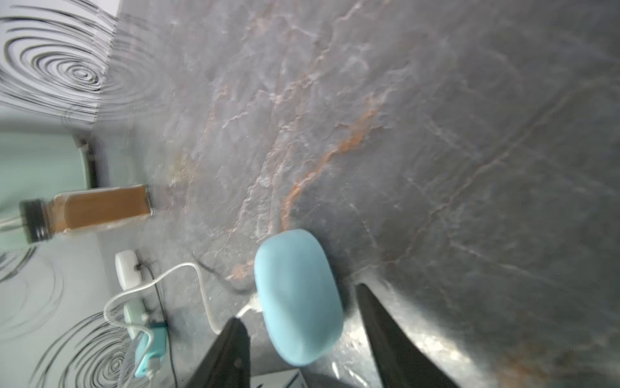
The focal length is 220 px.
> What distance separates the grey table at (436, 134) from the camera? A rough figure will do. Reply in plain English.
The z-distance from the camera to the grey table at (436, 134) is 10 cm.
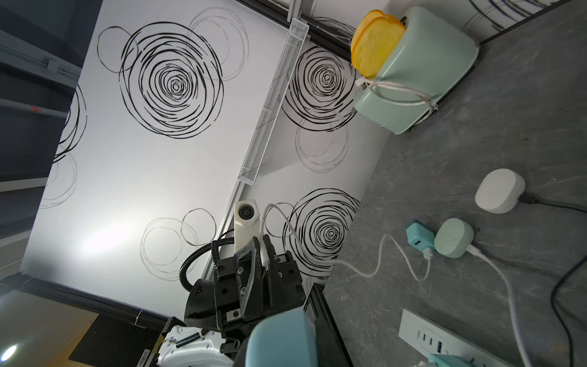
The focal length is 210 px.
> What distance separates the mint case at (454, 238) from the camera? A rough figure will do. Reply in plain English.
The z-distance from the camera to the mint case at (454, 238) is 33 cm.
